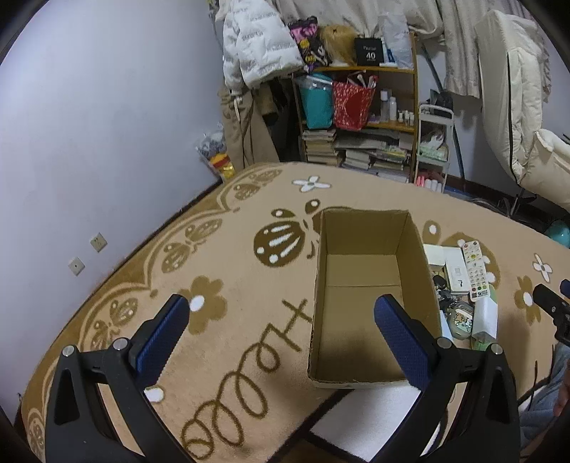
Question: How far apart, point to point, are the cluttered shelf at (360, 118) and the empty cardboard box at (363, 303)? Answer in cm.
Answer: About 96.5 cm.

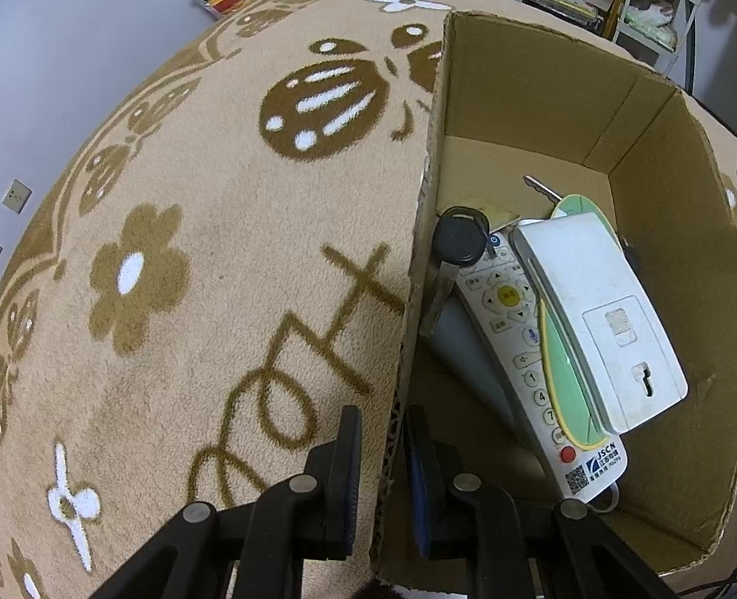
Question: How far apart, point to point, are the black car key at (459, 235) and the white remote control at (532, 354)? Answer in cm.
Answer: About 6.5 cm.

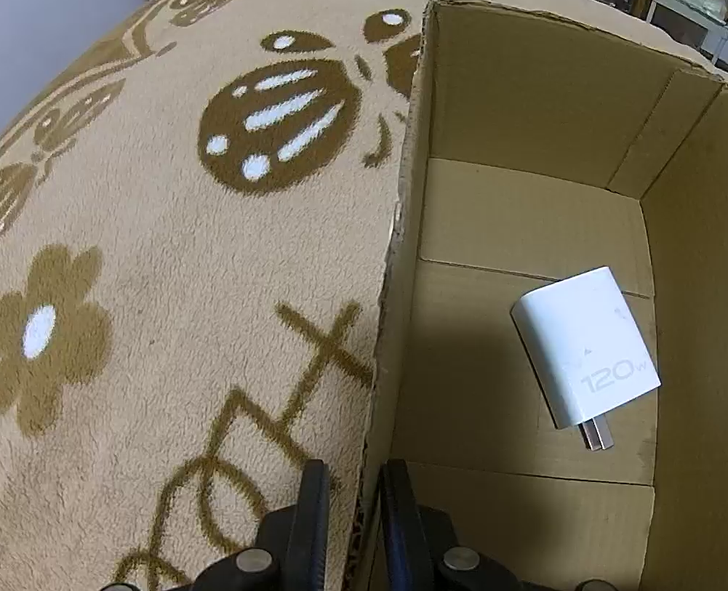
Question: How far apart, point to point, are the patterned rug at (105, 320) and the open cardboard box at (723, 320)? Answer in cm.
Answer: About 30.6 cm.

